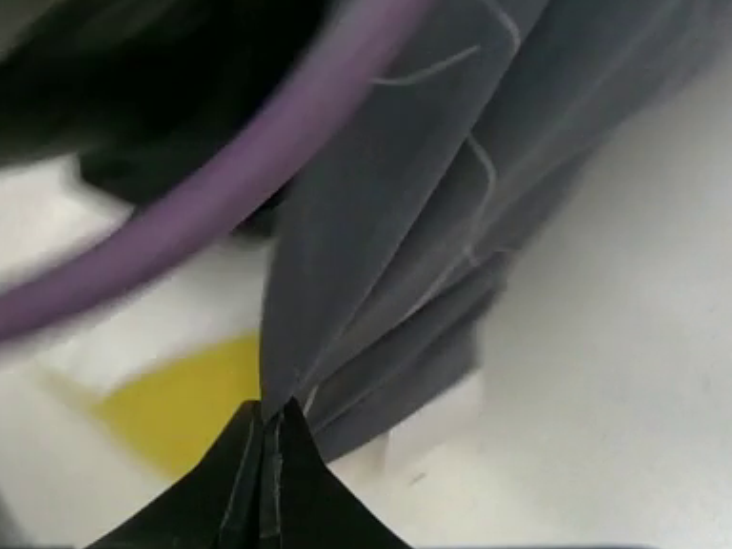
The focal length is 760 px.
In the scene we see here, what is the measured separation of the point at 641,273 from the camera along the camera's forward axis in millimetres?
383

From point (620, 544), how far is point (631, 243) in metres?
0.150

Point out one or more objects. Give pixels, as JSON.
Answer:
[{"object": "purple cable", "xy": [258, 180]}]

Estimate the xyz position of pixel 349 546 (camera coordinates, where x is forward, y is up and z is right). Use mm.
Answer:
(76, -28, -2)

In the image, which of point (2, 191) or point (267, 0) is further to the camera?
point (2, 191)

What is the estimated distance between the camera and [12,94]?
0.116m

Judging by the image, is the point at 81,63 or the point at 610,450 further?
the point at 610,450

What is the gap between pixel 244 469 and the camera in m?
0.101

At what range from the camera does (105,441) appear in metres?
0.407

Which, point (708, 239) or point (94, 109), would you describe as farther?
point (708, 239)

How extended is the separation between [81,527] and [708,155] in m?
0.386

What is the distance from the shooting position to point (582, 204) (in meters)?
0.409

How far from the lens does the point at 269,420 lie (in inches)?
4.92

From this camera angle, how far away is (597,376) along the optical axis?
14.31 inches

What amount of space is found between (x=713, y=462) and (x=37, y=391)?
36.4cm

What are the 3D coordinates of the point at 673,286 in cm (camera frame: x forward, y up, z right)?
(37.6, -0.7, 14.8)

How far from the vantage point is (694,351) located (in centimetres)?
35.9

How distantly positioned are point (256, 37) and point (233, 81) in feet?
0.034
